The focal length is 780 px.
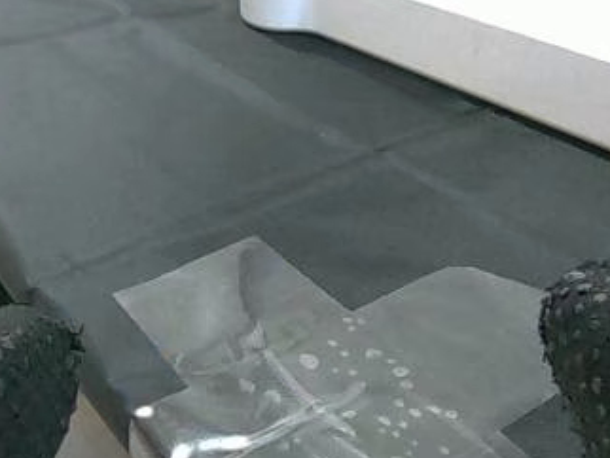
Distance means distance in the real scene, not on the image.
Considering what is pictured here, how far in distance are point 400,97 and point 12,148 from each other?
152 millimetres

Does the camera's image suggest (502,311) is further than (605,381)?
Yes

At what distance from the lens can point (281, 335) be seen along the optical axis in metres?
0.192

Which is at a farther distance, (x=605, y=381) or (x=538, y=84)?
(x=538, y=84)

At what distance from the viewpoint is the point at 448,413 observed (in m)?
0.172

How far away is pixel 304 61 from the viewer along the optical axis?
0.350 m

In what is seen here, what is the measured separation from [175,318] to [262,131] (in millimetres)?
110

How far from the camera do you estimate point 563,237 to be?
9.24 inches

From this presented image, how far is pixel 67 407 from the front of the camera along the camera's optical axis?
0.318ft

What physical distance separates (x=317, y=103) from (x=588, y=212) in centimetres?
11.5

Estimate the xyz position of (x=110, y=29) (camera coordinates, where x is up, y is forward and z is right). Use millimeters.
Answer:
(98, 380, -96)

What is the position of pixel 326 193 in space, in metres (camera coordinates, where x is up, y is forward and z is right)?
(0.011, 0.252, 0.007)

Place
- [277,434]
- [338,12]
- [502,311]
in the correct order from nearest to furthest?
1. [277,434]
2. [502,311]
3. [338,12]

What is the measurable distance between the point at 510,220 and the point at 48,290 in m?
0.139

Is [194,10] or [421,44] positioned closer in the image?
[421,44]

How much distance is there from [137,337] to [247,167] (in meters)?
0.091

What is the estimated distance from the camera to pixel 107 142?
27.8 cm

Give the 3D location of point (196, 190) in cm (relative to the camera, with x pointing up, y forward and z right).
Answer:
(1.3, 25.1, -3.5)

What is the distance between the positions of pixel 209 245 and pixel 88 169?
0.064 m

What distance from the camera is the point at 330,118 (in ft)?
0.985

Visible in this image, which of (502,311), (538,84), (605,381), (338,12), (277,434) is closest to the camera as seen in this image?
(605,381)

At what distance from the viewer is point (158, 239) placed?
0.227 meters

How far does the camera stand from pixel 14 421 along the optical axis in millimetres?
78
